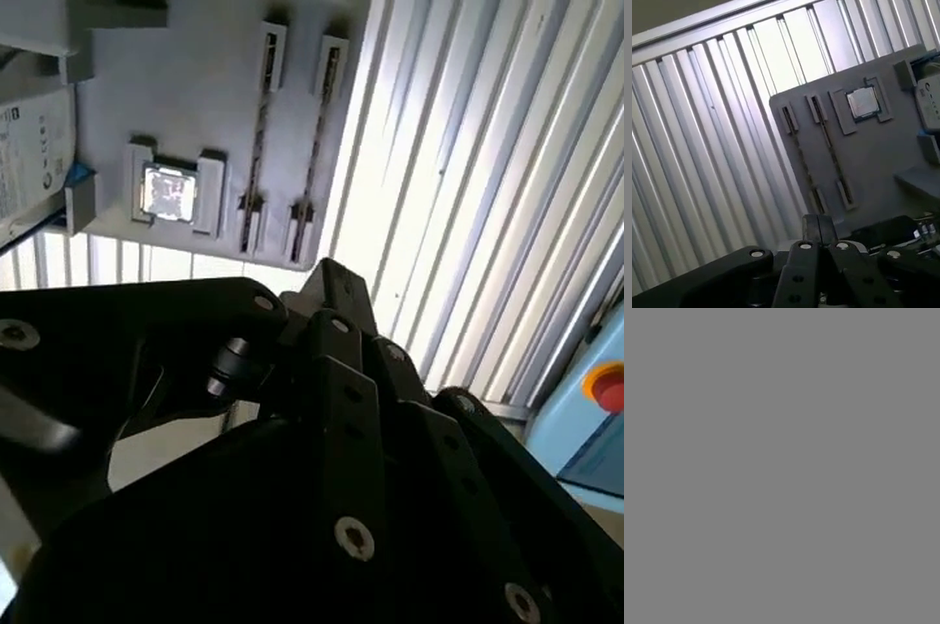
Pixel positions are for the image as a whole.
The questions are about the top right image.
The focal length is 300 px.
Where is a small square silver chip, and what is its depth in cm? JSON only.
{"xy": [861, 102], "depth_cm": 35.8}
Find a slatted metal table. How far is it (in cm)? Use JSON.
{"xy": [706, 137], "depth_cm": 37.3}
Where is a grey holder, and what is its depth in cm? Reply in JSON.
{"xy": [879, 162], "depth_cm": 37.3}
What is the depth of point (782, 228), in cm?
37.8
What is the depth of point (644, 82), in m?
0.367
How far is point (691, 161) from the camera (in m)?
0.372
